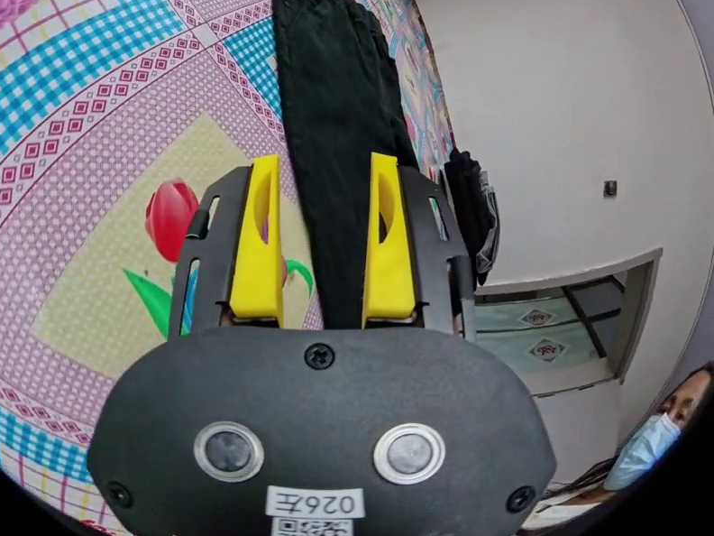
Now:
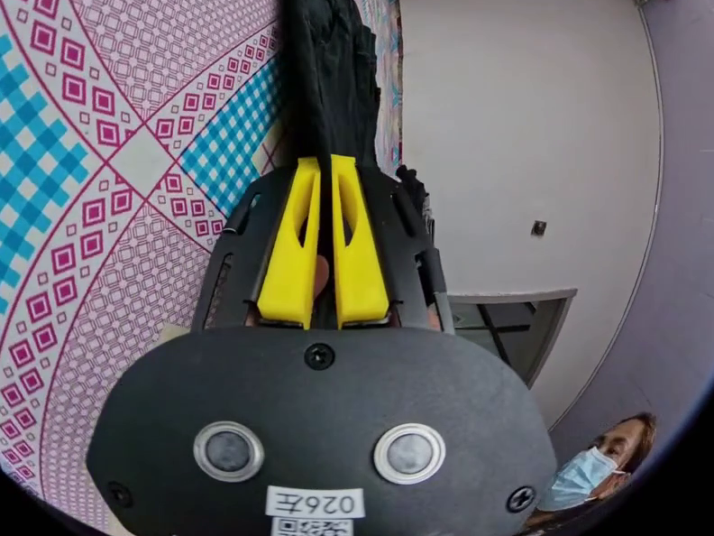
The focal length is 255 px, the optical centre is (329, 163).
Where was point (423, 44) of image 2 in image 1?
[448, 34]
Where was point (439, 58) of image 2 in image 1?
[466, 43]
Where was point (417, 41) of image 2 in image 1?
[442, 33]
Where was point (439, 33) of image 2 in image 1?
[460, 20]
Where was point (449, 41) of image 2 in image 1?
[471, 24]
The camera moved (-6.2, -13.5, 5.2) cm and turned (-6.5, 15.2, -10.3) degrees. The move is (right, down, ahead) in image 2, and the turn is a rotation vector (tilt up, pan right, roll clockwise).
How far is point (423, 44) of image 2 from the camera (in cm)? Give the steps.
Same point in image 1: (448, 34)
Lens distortion: too large to triangulate
Estimated depth ~ 149.5 cm
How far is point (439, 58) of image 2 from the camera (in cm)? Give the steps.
Same point in image 1: (466, 43)
Lens distortion: too large to triangulate
Estimated depth ~ 147.8 cm
